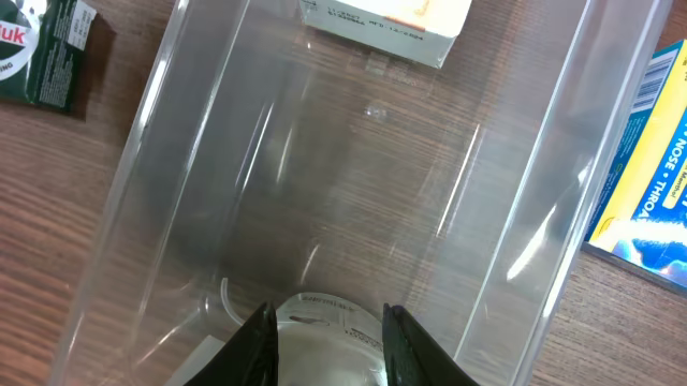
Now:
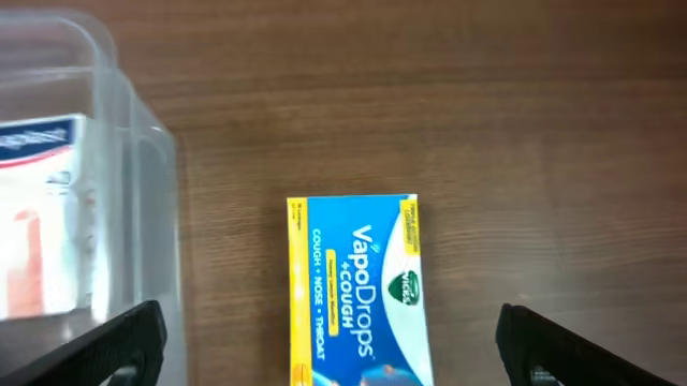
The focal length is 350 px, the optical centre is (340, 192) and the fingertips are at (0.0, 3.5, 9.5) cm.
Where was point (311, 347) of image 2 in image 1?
[636, 209]
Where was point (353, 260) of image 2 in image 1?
out of view
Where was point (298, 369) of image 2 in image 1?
[609, 221]
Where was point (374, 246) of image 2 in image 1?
out of view
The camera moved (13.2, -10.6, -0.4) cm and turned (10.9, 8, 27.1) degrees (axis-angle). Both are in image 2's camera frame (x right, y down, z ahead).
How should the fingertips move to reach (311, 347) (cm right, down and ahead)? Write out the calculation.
Match in image 1: (636, 209)
Lens distortion: small
With the camera's turn undone = (636, 209) rotated by (-10.9, -8, -27.1) degrees = (553, 156)
Shift in x = 553 - 311 = 242 px
Pixels from centre = 553 - 340 = 213 px
Depth = (focal length × move right - pixels from centre × move ahead) / shift = (350 × 13.2 - 213 × (-0.4)) / 242 = (4620 - (-85.2)) / 242 = 4705.2 / 242 = 19.4 cm
Right of the camera ≈ -1.6 cm
Down from the camera ≈ 8.8 cm
Offset = (right, down, depth) - fingertips = (-1.6, 8.8, 19.4) - (0.0, 3.5, 9.5) = (-1.6, 5.3, 9.9) cm
Between the fingers? no
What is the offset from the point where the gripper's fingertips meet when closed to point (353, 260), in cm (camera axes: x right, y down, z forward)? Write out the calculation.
Match in image 1: out of view, so can't triangulate
Estimated depth ≈ 20.3 cm
Right of the camera = (x - centre x) × depth / focal length = (353 - 340) × 20.3 / 350 = 0.8 cm
Down from the camera = (y - centre y) × depth / focal length = (260 - 192) × 20.3 / 350 = 3.9 cm
Offset = (right, down, depth) - fingertips = (0.8, 3.9, 20.3) - (0.0, 3.5, 9.5) = (0.8, 0.4, 10.8) cm
Between the fingers? no
